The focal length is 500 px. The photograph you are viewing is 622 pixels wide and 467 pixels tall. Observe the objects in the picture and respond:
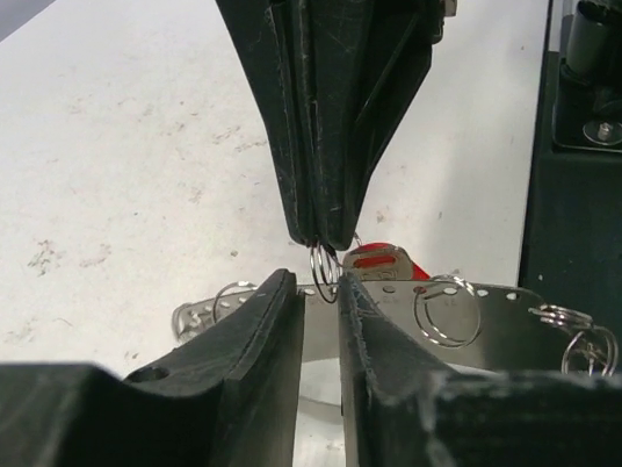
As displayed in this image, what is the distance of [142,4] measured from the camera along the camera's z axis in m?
0.703

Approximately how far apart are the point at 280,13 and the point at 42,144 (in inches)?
18.32

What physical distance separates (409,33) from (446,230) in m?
0.210

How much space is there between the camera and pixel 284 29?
132mm

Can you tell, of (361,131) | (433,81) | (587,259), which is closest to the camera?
(361,131)

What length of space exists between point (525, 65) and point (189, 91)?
0.333m

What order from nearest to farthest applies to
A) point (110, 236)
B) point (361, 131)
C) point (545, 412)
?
point (545, 412) → point (361, 131) → point (110, 236)

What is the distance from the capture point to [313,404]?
284mm

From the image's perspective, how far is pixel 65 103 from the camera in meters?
0.559

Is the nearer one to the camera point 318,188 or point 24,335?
point 318,188

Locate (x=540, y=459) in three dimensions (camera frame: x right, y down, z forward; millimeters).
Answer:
(14, 13, 29)

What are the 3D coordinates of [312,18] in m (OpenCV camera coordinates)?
(0.001, -0.055, 0.127)

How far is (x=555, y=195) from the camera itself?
34.4 cm

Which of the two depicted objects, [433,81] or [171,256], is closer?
[171,256]

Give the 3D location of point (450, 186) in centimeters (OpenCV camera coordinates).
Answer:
(10.5, -3.5, 37.1)

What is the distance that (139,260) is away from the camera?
1.254 feet

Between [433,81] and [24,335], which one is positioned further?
[433,81]

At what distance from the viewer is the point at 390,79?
16.2 centimetres

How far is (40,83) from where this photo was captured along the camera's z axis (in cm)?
60.3

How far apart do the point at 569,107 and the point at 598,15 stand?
69 mm

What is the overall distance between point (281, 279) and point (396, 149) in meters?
0.297

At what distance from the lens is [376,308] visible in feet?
0.356

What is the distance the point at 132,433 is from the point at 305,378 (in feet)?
0.864
